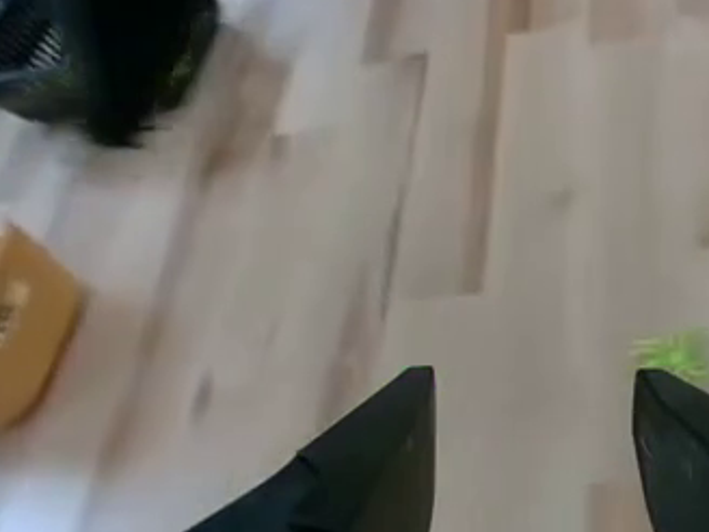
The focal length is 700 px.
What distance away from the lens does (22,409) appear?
0.366 metres

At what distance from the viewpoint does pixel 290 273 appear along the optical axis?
34.2 cm

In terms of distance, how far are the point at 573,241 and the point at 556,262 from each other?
0.040 ft

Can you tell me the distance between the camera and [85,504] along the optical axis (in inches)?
12.77

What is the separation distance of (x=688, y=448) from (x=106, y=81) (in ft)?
0.647

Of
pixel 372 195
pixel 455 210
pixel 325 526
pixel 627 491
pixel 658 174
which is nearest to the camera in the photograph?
pixel 325 526

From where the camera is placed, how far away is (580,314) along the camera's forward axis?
263mm

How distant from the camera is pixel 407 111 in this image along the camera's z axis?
0.365 meters

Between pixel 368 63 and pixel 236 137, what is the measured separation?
86 millimetres

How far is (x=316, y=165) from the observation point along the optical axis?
375 mm

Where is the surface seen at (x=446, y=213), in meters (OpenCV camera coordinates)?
(0.043, -0.024, 0.319)

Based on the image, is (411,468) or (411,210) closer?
(411,468)

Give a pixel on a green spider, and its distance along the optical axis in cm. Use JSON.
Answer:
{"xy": [673, 351], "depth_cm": 23.7}

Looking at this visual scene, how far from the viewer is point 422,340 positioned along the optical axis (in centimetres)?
28.9

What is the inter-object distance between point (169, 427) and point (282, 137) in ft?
0.542

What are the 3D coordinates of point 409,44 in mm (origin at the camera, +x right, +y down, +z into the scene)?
(32, -124, 393)

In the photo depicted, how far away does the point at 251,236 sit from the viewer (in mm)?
367

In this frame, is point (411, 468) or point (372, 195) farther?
point (372, 195)
